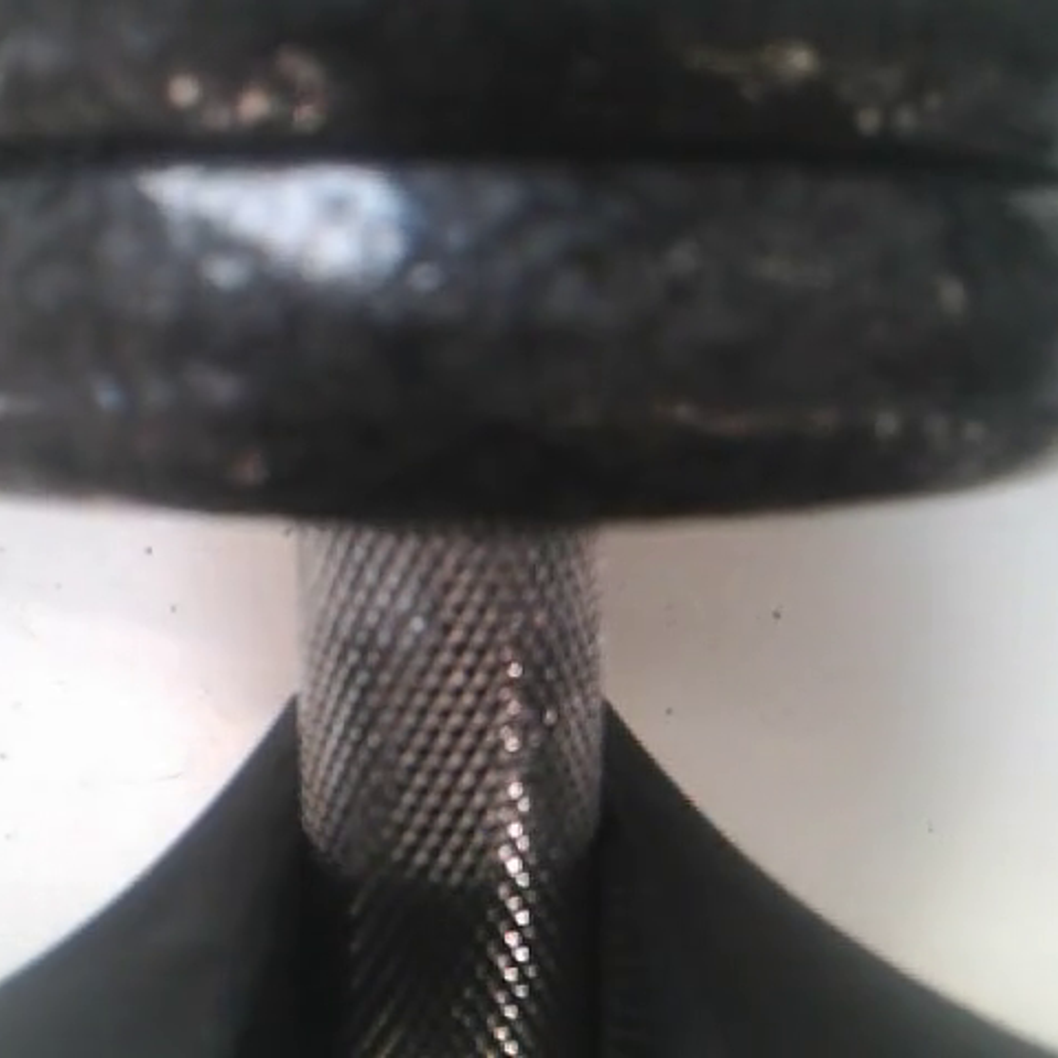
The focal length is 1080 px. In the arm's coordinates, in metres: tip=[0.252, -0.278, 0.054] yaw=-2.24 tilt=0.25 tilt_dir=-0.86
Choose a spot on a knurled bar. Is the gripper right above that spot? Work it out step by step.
Knurled bar: at (448, 662)
Spot straight below the gripper: (445, 769)
Offset right in the picture ≈ -0.002 m
Offset up in the picture ≈ 0.024 m
Picture right, in the arm's axes = (cos(yaw), sin(yaw)) = (cos(-2.24), sin(-2.24)) = (-0.620, -0.784)
Picture up, in the arm's axes = (-sin(yaw), cos(yaw)) = (0.784, -0.620)
Move = offset right × picture right + offset up × picture up = -0.002 × (-0.620, -0.784) + 0.024 × (0.784, -0.620) = (0.020, -0.013) m
Target = tip + move = (0.252, -0.278) + (0.020, -0.013) = (0.272, -0.291) m
Length of the move = √(0.020² + (-0.013)²) = 0.024 m
Lined up (within 0.02 m)? 0.024 ≥ 0.02, so no
